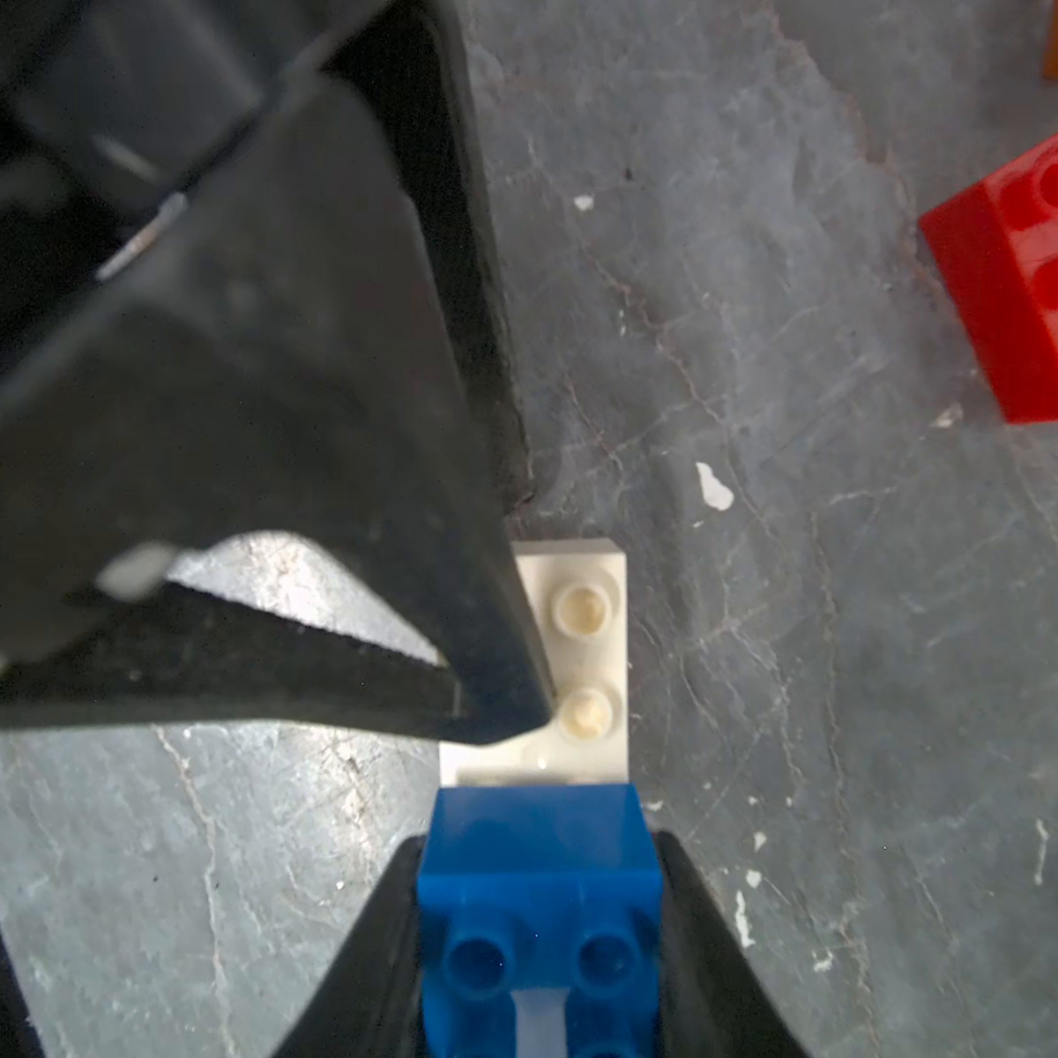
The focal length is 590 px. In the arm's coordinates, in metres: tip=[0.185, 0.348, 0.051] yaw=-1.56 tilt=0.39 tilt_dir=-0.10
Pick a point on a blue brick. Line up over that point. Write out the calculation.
Blue brick: at (538, 852)
Spot straight below the gripper: (539, 865)
Gap right in the image ≈ -0.001 m
Gap up in the image ≈ 0.011 m
Image right, in the arm's axes = (cos(yaw), sin(yaw)) = (cos(-1.56), sin(-1.56)) = (0.011, -1.000)
Image up, in the arm's axes = (-sin(yaw), cos(yaw)) = (1.000, 0.011)
Move = gap right * image right + gap up * image up = -0.001 * (0.011, -1.000) + 0.011 * (1.000, 0.011) = (0.011, 0.001) m
New position = tip + move = (0.185, 0.348) + (0.011, 0.001) = (0.196, 0.349) m
Length of the move = sqrt(0.011^2 + 0.001^2) = 0.011 m
Lined up to begin with (within 0.02 m)? 0.011 < 0.02, so yes
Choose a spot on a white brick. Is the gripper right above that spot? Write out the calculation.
White brick: at (584, 642)
Spot straight below the gripper: (539, 865)
Gap right in the image ≈ 0.007 m
Gap up in the image ≈ 0.034 m
Image right, in the arm's axes = (cos(yaw), sin(yaw)) = (cos(-1.56), sin(-1.56)) = (0.011, -1.000)
Image up, in the arm's axes = (-sin(yaw), cos(yaw)) = (1.000, 0.011)
Move = gap right * image right + gap up * image up = 0.007 * (0.011, -1.000) + 0.034 * (1.000, 0.011) = (0.034, -0.007) m
New position = tip + move = (0.185, 0.348) + (0.034, -0.007) = (0.219, 0.341) m
Length of the move = sqrt(0.034^2 + (-0.007)^2) = 0.035 m
Lined up (within 0.02 m)? 0.035 >= 0.02, so no
